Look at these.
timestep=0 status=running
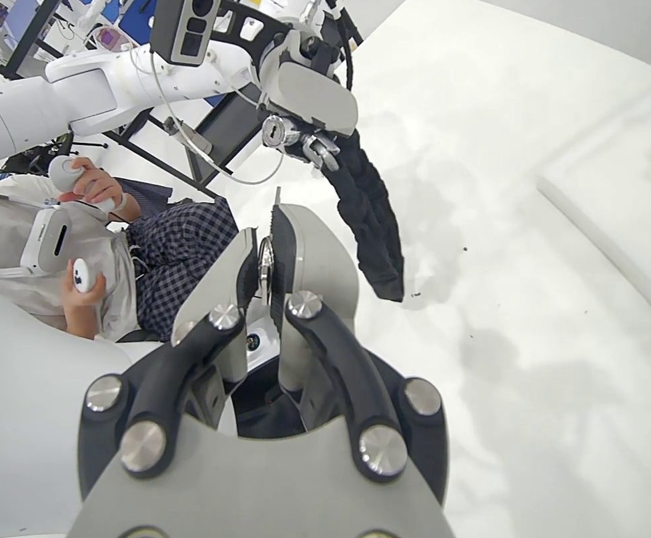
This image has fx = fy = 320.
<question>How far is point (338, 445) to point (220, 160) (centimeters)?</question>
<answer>They're about 126.8 cm apart.</answer>
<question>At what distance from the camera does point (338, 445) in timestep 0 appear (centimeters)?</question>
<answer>Estimated at 6.7 cm.</answer>
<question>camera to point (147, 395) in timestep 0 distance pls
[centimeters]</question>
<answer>Looks like 6.5 cm.</answer>
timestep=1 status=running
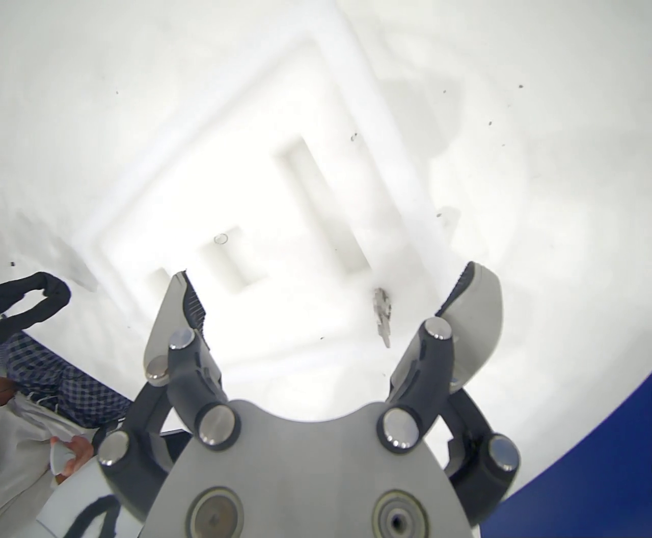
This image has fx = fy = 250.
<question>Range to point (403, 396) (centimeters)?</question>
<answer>The depth is 6.8 cm.</answer>
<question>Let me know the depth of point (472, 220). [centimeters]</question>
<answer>Estimated at 15.5 cm.</answer>
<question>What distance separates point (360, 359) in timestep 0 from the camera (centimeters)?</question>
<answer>Around 7.8 cm.</answer>
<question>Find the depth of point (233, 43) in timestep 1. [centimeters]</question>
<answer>That's 14.6 cm.</answer>
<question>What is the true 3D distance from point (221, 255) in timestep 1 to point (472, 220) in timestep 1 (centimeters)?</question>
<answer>Looks like 21.0 cm.</answer>
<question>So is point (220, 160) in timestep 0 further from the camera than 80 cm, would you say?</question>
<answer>Yes.</answer>
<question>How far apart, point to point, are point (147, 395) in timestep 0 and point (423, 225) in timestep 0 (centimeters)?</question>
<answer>45.1 cm</answer>
